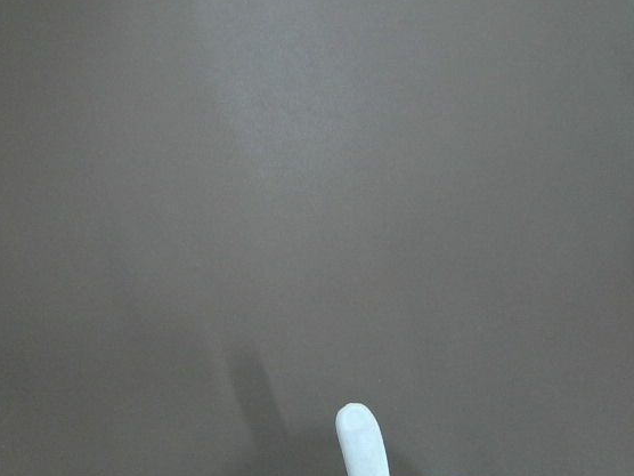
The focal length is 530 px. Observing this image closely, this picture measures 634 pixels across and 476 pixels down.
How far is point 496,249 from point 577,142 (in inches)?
4.19

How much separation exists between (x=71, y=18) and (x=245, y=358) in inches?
8.93

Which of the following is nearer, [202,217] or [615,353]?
[202,217]

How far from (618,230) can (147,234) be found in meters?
0.298

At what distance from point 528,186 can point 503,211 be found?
2.7 centimetres

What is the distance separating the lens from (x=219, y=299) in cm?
28.5

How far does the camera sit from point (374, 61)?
351mm

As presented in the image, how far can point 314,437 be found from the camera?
0.275 metres

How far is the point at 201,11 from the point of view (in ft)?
1.097

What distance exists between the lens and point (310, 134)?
0.325m

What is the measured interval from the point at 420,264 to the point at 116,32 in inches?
9.05

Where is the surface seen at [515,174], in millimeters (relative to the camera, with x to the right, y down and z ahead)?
(130, -42, 349)

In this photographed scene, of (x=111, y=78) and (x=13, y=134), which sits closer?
(x=13, y=134)

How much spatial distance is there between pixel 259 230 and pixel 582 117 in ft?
0.800

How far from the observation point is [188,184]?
30.0 cm

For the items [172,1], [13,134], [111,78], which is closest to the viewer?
[13,134]

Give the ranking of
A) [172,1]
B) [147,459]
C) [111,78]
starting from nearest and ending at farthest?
1. [147,459]
2. [111,78]
3. [172,1]

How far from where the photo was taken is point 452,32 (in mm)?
371

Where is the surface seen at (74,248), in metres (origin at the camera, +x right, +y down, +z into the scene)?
(-0.128, 0.005, 0.277)

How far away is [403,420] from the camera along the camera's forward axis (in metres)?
0.288

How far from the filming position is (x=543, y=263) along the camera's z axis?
1.095ft

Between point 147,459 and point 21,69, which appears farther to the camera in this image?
point 21,69

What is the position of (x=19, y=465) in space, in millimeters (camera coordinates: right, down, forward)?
(-138, 106, 244)
